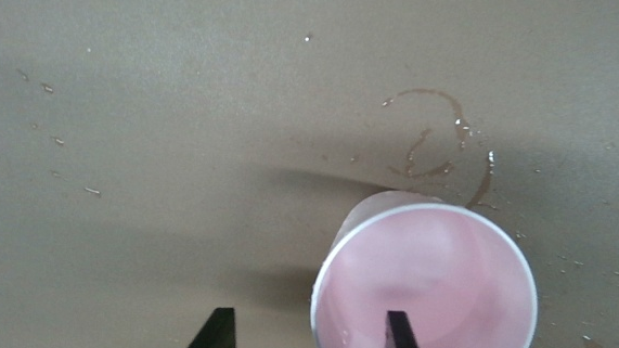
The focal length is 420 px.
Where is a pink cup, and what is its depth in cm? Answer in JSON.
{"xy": [417, 255], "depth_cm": 21.3}
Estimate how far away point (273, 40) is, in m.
0.206
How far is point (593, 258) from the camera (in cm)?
22.5
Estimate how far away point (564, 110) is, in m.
0.211
